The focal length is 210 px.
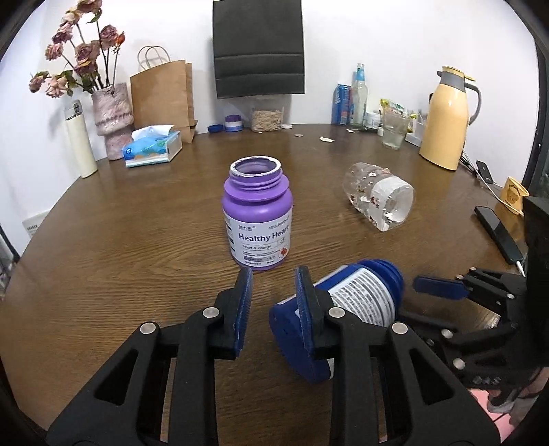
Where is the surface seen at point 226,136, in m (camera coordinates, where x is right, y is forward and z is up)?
(-0.142, 0.599, 0.252)

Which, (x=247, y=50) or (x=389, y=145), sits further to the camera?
(x=389, y=145)

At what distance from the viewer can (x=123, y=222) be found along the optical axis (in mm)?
270

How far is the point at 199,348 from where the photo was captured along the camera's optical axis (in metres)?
0.057

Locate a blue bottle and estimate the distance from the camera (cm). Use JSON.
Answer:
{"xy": [366, 291], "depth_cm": 11.4}

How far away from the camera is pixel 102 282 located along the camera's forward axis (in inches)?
7.15

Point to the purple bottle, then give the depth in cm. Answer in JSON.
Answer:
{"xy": [257, 219], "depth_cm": 16.8}

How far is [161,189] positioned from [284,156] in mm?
269

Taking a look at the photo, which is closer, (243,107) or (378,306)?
(378,306)

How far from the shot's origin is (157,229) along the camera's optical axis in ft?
0.850

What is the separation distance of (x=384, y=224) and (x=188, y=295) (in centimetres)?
25.1

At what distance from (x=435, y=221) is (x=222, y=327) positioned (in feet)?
1.144

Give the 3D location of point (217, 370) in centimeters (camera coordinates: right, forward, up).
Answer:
(-4.3, 12.9, -11.7)

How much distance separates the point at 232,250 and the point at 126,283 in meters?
0.132

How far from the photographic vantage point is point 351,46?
1.838 feet

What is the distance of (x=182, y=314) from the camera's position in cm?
16.6

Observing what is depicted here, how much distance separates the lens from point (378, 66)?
623mm

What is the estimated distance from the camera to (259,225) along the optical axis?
171mm
